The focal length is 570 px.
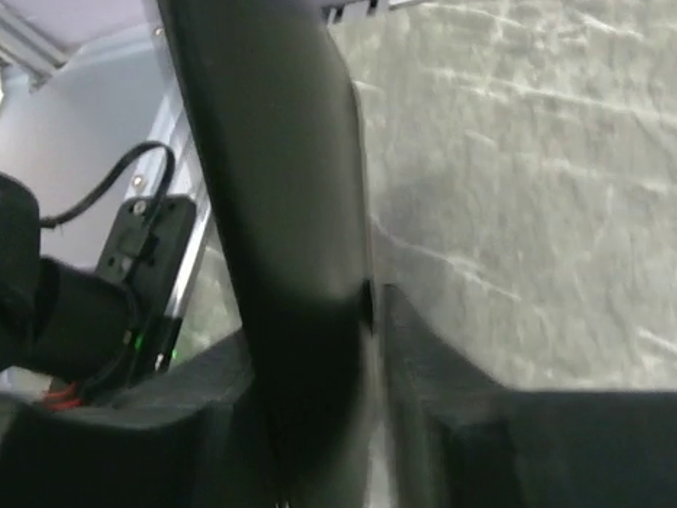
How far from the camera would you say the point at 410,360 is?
92 mm

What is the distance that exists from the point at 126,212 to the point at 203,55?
0.369 meters

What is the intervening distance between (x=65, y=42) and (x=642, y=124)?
0.554m

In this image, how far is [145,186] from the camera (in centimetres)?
42.3

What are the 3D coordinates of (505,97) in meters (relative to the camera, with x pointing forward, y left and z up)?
(0.302, -0.090, 0.085)

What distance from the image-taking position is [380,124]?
34.0 cm

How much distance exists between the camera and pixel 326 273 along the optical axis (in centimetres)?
11.1

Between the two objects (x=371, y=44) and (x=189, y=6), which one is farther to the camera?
(x=371, y=44)

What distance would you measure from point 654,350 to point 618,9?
0.599 ft

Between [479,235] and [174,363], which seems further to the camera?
[174,363]

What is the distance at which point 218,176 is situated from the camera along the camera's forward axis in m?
0.069

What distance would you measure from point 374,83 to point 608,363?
21.7cm

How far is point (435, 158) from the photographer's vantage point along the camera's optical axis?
12.16 inches

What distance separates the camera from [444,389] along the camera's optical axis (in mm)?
80

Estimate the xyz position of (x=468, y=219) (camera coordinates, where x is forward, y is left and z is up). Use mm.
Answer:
(283, -65, 17)

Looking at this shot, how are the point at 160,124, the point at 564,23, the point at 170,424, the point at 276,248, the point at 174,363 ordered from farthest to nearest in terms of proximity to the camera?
the point at 160,124, the point at 174,363, the point at 564,23, the point at 276,248, the point at 170,424

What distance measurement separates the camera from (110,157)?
0.468 m

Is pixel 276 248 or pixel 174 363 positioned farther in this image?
pixel 174 363

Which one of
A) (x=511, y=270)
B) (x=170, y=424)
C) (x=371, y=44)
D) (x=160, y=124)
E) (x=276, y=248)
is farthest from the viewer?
(x=160, y=124)

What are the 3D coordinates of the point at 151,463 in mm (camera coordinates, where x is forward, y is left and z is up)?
(50, 16, -18)

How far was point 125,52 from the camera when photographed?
0.525m

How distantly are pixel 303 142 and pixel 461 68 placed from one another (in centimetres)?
25.0

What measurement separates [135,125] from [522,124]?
31.9cm
